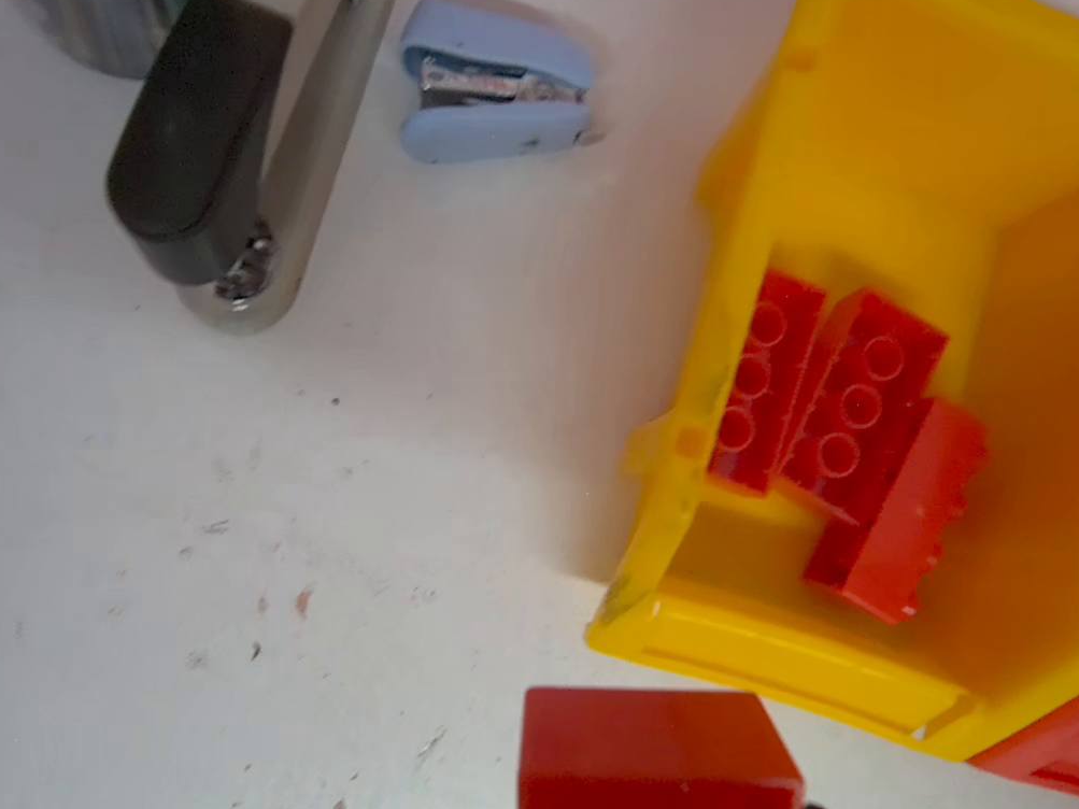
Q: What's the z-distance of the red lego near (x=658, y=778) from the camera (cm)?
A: 8 cm.
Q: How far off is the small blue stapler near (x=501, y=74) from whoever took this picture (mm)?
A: 222 mm.
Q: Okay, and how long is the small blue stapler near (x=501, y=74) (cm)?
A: 5 cm.
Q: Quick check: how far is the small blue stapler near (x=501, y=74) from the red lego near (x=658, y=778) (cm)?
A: 20 cm.
